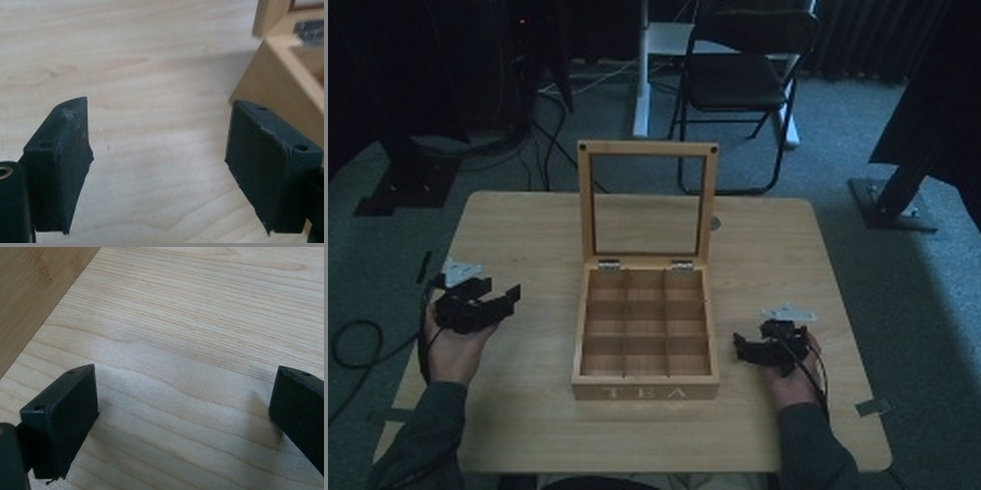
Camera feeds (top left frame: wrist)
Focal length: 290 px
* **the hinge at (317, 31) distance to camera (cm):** 23.1
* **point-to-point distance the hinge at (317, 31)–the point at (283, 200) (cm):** 19.6
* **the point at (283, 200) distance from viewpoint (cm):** 8.0
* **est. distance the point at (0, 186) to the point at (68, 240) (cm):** 14.0
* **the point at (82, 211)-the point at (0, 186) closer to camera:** point at (0, 186)
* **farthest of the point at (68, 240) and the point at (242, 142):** point at (68, 240)
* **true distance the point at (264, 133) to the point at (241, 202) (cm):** 14.9
